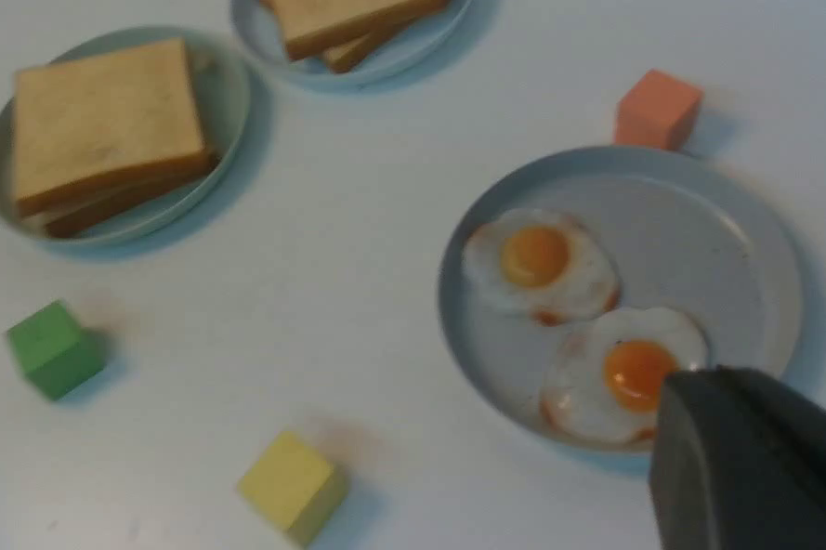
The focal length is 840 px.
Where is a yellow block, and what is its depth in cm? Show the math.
Location: (295, 486)
Opposite edges: (259, 459), (330, 515)
Apparent span = √((330 - 259)² + (515 - 459)²) = 90 px
Physical span ≈ 4.3 cm
Distance from the camera = focal length × physical span / apparent span = 840 × 4.3 / 90 = 40.1 cm
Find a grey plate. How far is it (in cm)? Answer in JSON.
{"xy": [691, 237], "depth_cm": 46.4}
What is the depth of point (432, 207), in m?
0.510
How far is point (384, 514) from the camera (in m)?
0.409
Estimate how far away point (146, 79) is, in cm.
56.1
